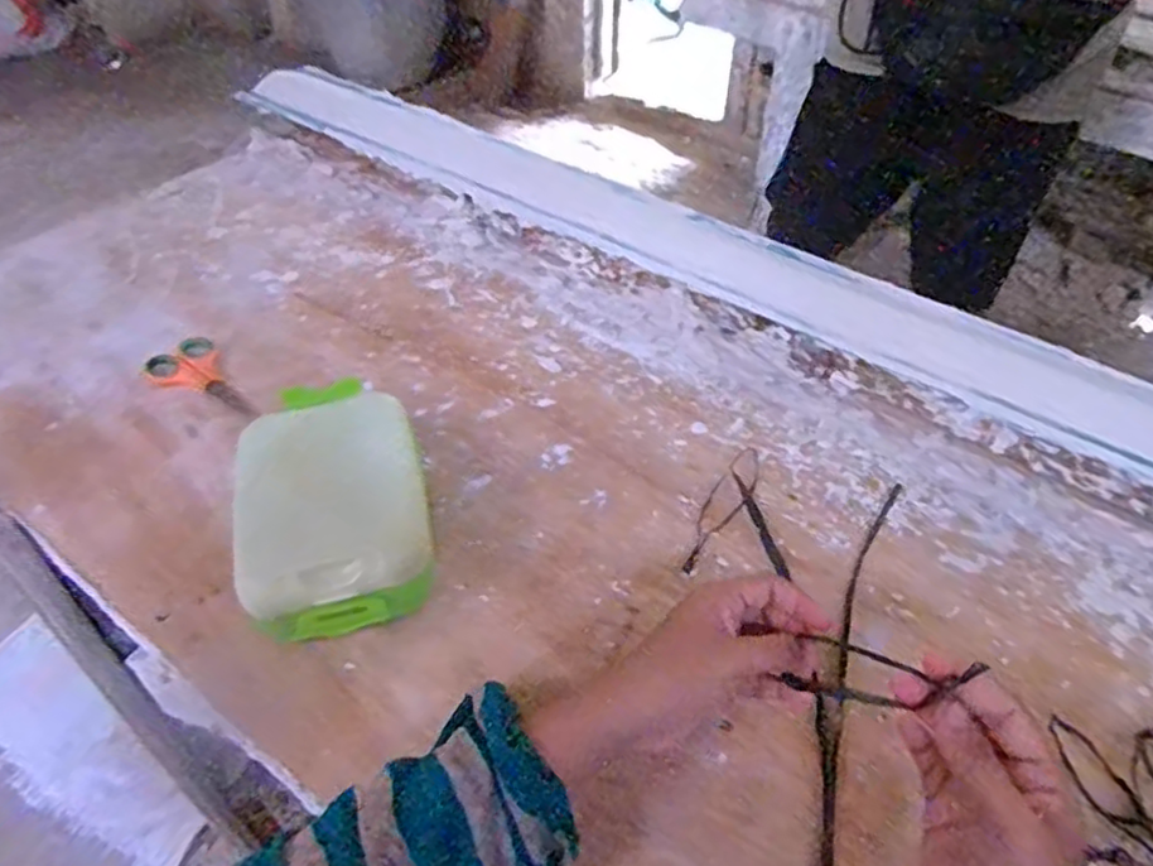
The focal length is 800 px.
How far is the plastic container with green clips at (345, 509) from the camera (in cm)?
52.5
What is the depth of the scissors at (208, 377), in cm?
64.2
